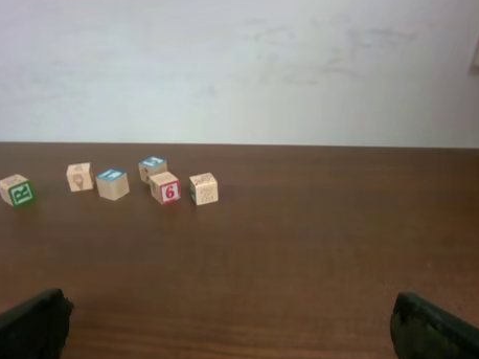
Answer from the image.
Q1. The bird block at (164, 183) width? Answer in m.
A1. 0.039 metres

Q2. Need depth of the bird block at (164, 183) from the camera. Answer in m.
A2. 0.445 metres

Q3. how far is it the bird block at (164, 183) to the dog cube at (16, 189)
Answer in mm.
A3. 200 millimetres

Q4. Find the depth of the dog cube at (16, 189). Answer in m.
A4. 0.449 metres

